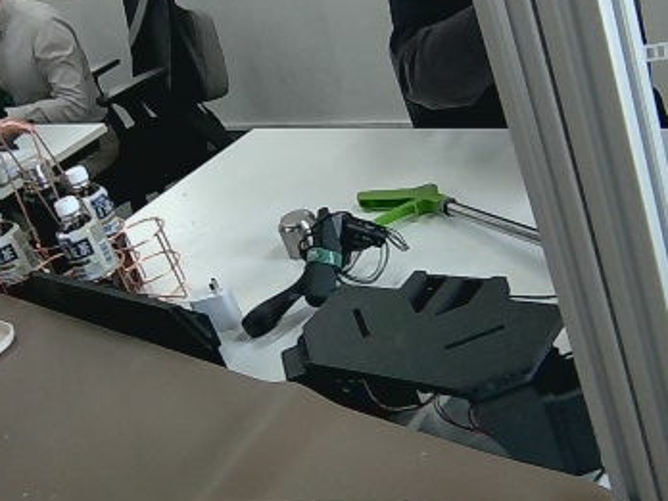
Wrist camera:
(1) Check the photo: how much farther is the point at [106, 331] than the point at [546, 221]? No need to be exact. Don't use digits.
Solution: Five hundred seventy-three millimetres
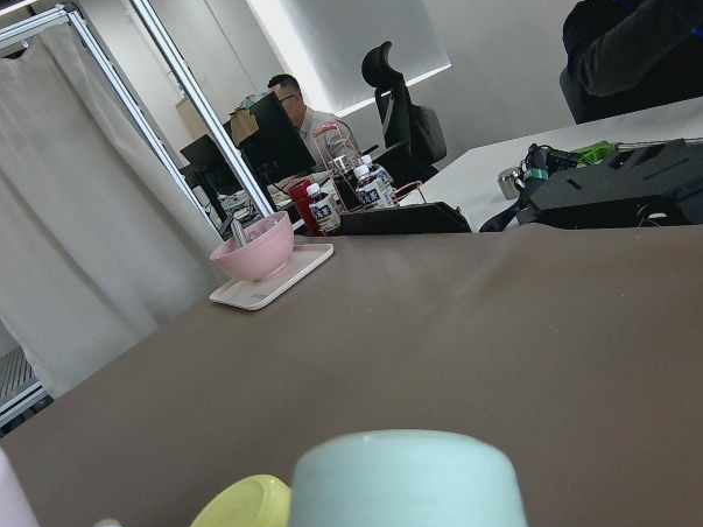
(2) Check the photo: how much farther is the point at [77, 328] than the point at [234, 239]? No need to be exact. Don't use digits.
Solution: Four hundred sixty-four millimetres
